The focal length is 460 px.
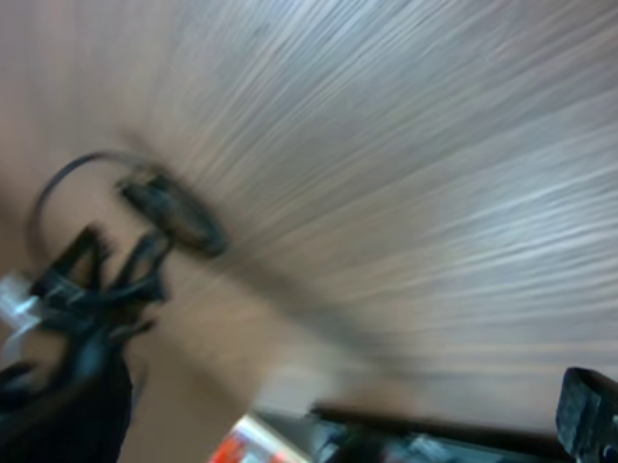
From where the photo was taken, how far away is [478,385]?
1.168ft

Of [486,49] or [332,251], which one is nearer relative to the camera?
[486,49]

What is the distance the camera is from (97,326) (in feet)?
1.344

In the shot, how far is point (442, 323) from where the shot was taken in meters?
0.320

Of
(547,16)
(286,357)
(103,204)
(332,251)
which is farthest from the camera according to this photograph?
(286,357)

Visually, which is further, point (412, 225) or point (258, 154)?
point (258, 154)

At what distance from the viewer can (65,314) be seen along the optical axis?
400 millimetres

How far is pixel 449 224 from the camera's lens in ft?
0.790

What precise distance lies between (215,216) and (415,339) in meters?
0.198

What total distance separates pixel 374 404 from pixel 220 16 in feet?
1.508

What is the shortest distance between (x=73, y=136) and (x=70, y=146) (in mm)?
28

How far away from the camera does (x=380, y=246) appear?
0.294 metres

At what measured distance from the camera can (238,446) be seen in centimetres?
210.7

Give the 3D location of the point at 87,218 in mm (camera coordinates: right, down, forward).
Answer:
(-295, -17, 639)

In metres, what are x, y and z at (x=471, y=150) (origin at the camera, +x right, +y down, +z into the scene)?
(0.073, -0.036, 0.197)

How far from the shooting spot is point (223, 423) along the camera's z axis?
1036 mm

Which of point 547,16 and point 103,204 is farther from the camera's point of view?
point 103,204

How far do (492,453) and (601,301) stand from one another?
266 mm

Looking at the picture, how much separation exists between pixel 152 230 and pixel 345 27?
1.225ft

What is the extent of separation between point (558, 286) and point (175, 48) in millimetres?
248

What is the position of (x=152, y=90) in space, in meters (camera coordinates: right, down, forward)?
(-0.104, -0.095, 0.312)

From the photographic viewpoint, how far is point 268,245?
38.6 centimetres

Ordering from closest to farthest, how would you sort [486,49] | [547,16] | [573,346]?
[547,16] → [486,49] → [573,346]
